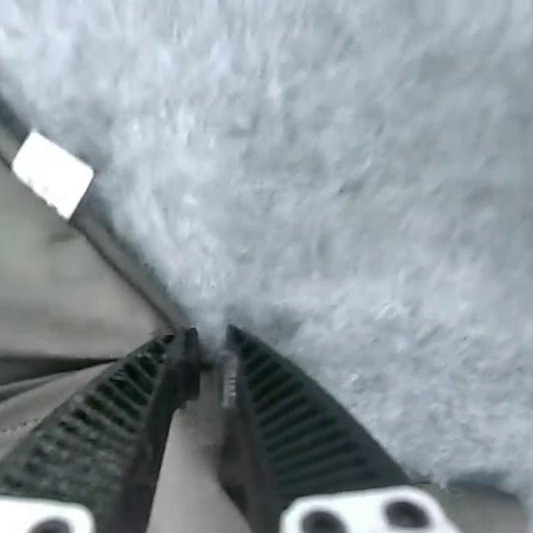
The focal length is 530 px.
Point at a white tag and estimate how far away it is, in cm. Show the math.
Pixel: (51, 175)
Edges: (37, 194), (66, 150)
Span in the image = √((66 - 37)² + (194 - 150)²) = 53 px
Physical span ≈ 1.2 cm
Depth = focal length · physical span / span in the image = 530 · 1.2 / 53 = 12.0 cm
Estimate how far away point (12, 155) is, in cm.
12.0
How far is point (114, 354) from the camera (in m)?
0.14
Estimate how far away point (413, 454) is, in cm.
15.8
